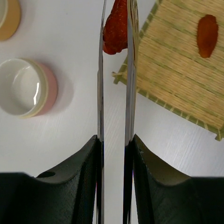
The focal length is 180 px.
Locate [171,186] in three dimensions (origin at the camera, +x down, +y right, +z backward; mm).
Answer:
(18, 14, -43)

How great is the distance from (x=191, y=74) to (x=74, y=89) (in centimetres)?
22.4

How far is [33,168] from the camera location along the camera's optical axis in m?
0.410

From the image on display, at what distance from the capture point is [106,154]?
0.364 meters

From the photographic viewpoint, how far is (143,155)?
3.92 inches

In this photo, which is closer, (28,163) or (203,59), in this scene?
(203,59)

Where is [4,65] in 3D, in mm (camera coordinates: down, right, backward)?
(-87, -202, -350)

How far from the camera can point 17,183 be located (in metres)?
0.034

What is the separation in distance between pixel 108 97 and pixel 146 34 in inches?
5.29

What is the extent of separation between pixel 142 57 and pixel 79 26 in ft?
0.470

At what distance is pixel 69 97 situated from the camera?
0.377 m

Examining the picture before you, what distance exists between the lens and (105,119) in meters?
0.359

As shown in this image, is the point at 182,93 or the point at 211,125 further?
the point at 182,93

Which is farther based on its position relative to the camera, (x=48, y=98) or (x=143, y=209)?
(x=48, y=98)

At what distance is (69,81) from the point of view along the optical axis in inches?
14.76

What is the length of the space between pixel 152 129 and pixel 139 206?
0.258 metres

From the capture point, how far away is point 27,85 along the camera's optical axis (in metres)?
0.387
